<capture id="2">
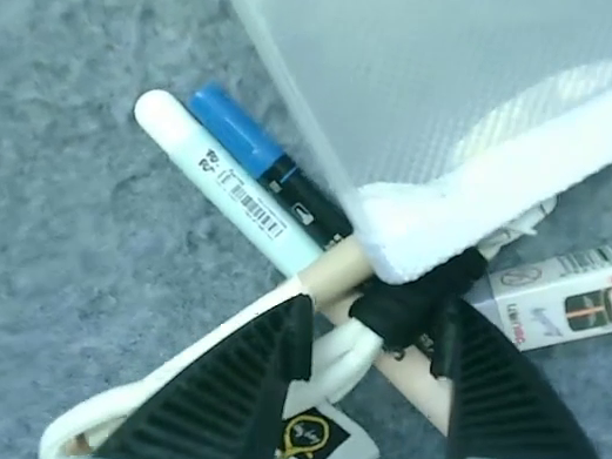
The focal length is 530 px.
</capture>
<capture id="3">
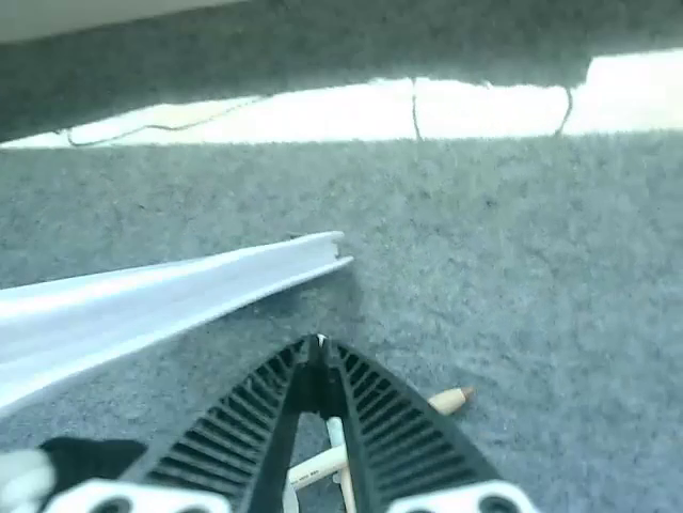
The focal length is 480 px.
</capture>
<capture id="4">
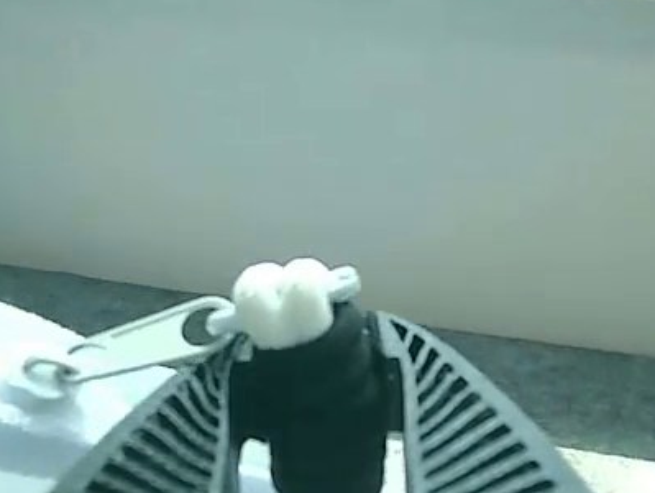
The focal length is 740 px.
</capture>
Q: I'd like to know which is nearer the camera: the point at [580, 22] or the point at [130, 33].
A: point at [580, 22]
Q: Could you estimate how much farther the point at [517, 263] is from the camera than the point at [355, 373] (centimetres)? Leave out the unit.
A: 37.3
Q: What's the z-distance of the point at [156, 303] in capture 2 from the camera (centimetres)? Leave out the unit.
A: 16.1
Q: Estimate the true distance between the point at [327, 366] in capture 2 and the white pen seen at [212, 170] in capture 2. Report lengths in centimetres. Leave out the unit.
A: 5.5
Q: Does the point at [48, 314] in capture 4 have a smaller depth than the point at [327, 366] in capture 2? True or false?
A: False.
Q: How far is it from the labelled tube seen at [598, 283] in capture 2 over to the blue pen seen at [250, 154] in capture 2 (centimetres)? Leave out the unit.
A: 8.7
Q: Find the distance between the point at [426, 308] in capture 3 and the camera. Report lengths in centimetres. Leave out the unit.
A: 26.8
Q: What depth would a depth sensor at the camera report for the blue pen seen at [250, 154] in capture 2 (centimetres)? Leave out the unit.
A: 13.1
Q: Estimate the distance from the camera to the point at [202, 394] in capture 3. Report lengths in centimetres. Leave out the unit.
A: 29.1
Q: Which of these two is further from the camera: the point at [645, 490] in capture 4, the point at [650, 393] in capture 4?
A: point at [650, 393] in capture 4
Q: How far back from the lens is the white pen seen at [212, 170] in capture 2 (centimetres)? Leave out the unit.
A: 13.2
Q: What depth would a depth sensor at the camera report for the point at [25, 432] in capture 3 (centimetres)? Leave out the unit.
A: 32.2
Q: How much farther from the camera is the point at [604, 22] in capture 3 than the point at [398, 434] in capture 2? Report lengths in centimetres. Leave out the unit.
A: 13.7
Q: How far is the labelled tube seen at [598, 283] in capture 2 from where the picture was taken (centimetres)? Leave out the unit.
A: 11.8
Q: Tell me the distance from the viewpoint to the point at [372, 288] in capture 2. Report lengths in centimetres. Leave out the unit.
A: 12.9
